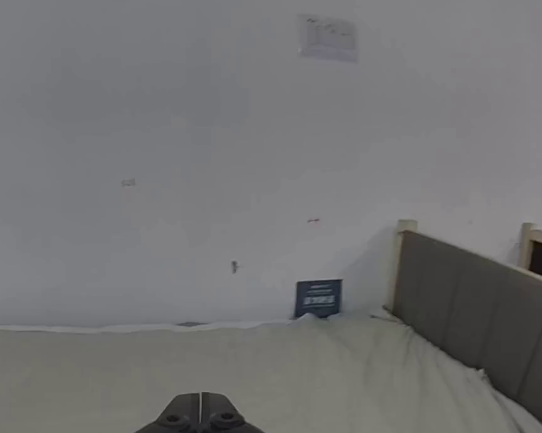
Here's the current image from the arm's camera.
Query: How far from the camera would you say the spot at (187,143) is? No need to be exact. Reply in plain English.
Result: Maybe 109 cm.
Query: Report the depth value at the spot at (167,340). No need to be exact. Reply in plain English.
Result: The depth is 96 cm.
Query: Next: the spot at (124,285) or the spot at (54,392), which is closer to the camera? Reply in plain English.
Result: The spot at (54,392), it seems.
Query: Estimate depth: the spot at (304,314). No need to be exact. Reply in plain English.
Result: It's roughly 127 cm from the lens.
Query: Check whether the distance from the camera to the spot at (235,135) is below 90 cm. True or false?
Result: false
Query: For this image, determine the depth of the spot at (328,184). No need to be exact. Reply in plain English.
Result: Looks like 123 cm.
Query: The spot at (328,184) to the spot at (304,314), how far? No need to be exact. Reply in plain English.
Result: Close to 48 cm.
